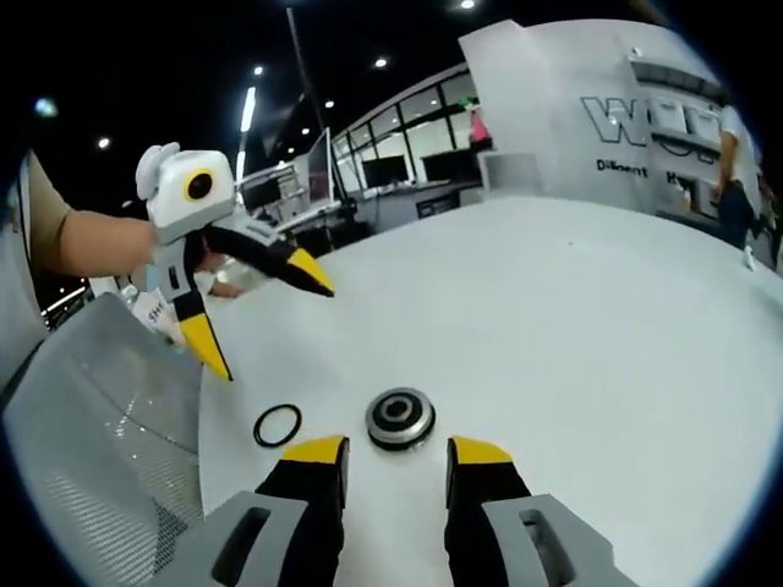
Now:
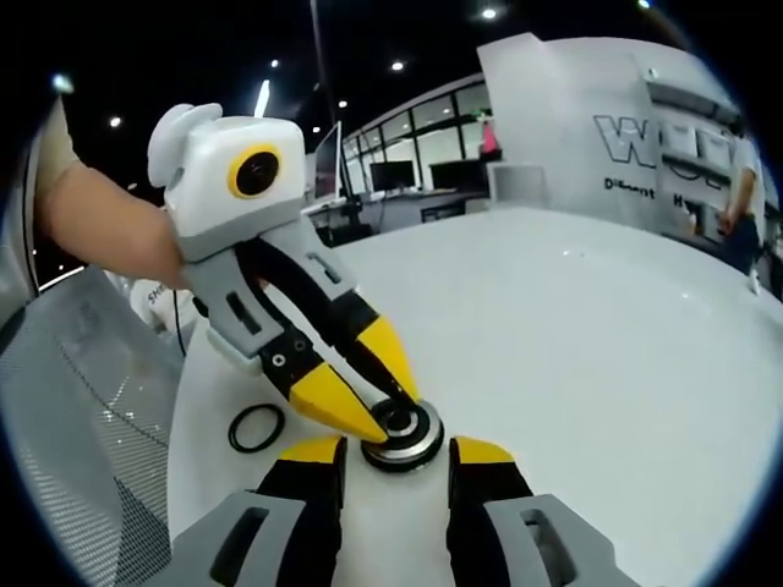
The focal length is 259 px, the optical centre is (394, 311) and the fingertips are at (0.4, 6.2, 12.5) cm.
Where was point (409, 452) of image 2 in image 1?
[407, 432]
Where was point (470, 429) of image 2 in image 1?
[467, 430]
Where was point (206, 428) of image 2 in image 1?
[232, 428]
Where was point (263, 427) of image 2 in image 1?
[284, 424]
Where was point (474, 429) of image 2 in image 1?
[471, 430]
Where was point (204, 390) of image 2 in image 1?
[226, 393]
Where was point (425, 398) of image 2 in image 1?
[418, 389]
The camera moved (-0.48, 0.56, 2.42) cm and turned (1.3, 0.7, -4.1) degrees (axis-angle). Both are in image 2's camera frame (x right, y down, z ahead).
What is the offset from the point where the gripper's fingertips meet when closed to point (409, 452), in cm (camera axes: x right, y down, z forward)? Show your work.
In image 1: (407, 432)
Lens distortion: too large to triangulate
Depth ≈ 10.8 cm
Right of the camera ≈ 0.7 cm
Down from the camera ≈ 6.6 cm
Offset = (right, down, depth) - fingertips = (0.7, 6.6, 10.8) - (0.4, 6.2, 12.5) = (0.3, 0.4, -1.7) cm
Between the fingers? yes
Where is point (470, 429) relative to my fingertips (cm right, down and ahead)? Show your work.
In image 1: (467, 430)
Lens distortion: too large to triangulate
Depth ≈ 13.2 cm
Right of the camera ≈ 4.3 cm
Down from the camera ≈ 6.8 cm
Offset = (right, down, depth) - fingertips = (4.3, 6.8, 13.2) - (0.4, 6.2, 12.5) = (3.9, 0.6, 0.7) cm
Between the fingers? maybe
